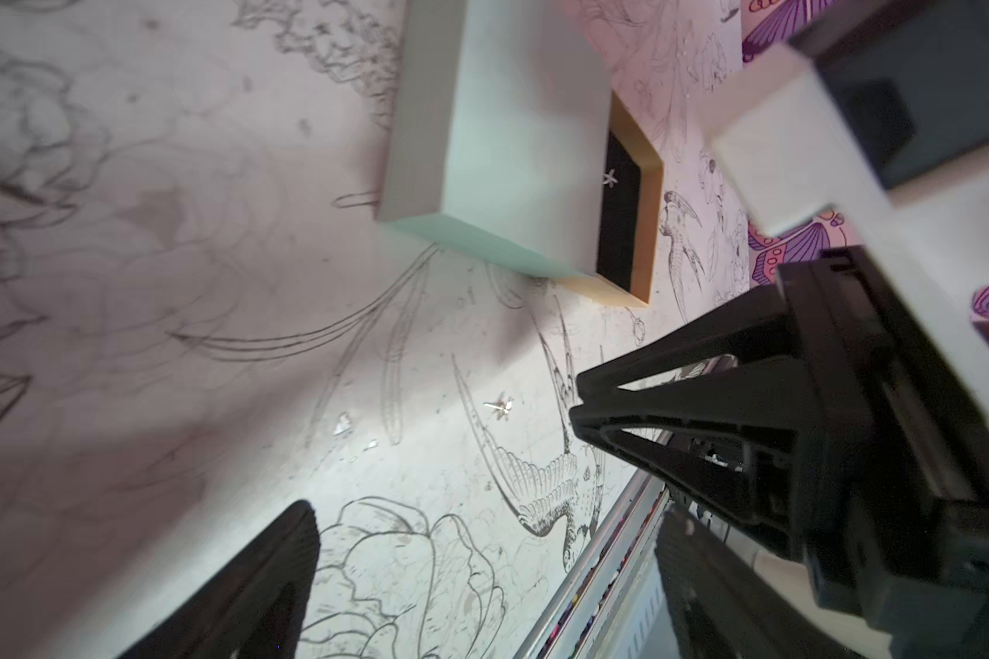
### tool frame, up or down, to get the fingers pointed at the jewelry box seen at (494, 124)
up

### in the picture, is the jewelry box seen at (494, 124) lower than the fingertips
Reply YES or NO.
NO

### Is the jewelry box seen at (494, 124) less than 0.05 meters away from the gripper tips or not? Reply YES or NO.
NO

